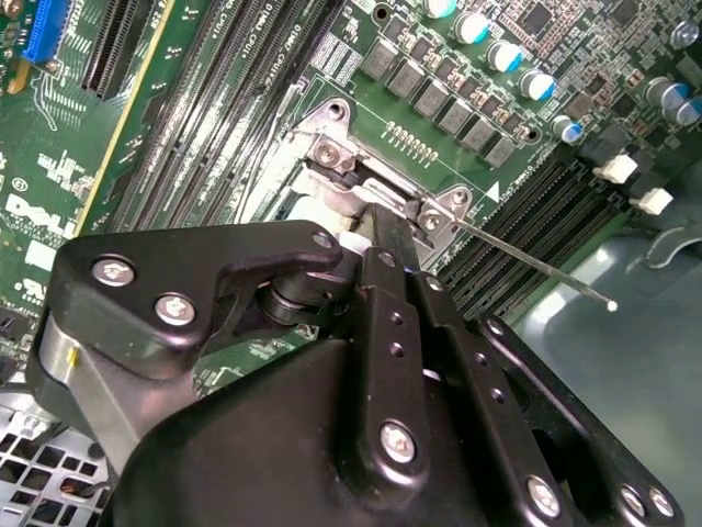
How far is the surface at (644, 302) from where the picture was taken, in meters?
0.157 meters

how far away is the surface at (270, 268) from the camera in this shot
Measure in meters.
0.097 meters

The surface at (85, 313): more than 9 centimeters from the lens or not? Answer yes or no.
No

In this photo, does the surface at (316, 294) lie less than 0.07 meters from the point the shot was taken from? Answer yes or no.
No

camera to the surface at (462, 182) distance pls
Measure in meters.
0.164 meters

